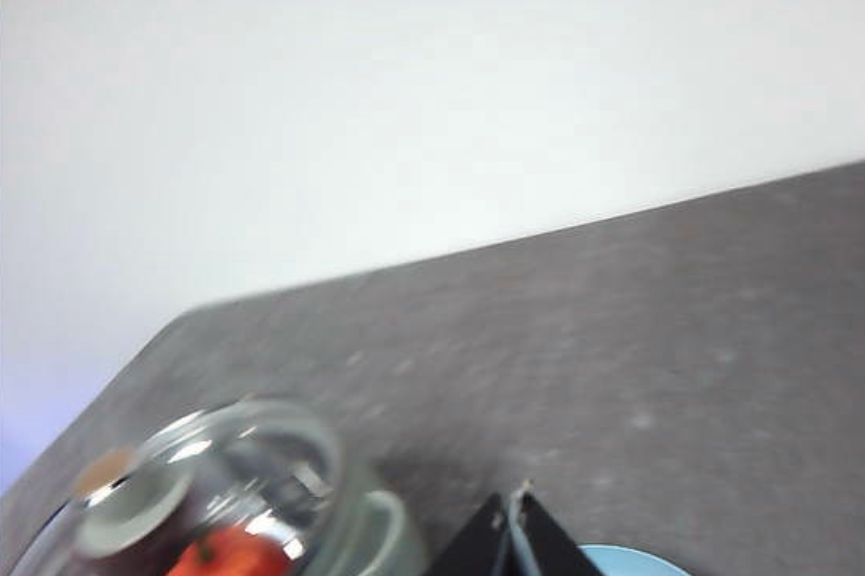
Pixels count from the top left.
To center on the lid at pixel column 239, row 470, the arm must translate left.
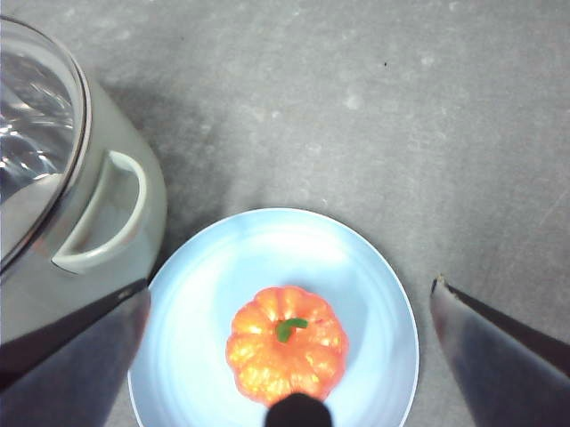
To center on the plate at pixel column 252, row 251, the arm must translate left.
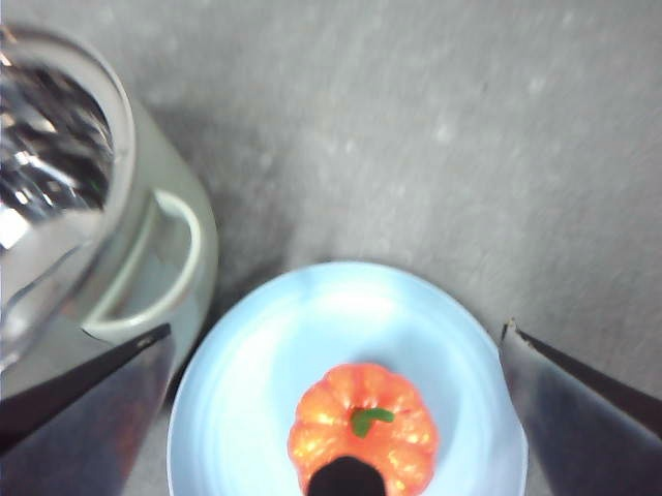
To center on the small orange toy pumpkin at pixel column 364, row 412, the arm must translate right.
